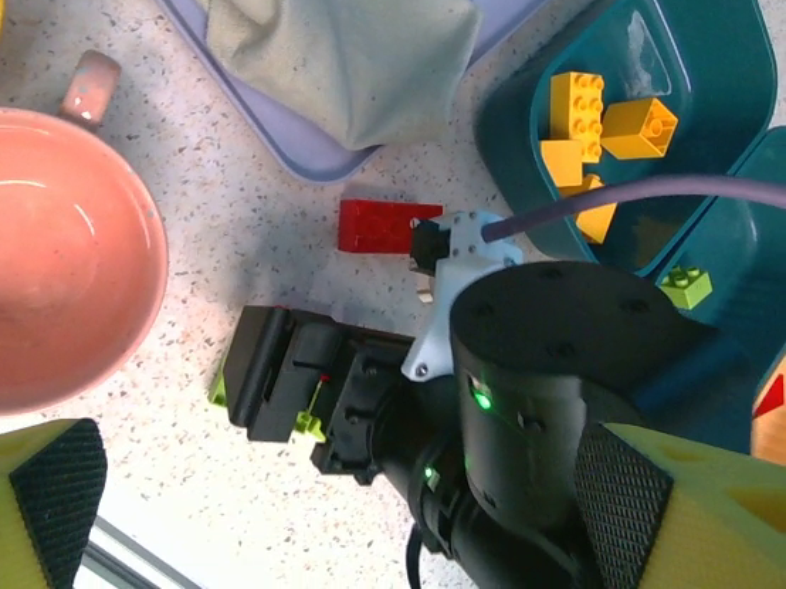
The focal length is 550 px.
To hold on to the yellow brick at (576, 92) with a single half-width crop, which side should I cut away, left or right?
left

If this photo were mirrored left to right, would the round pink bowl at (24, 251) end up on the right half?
yes

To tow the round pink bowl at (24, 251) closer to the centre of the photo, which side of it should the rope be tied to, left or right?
right

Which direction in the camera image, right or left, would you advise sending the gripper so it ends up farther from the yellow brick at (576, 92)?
left

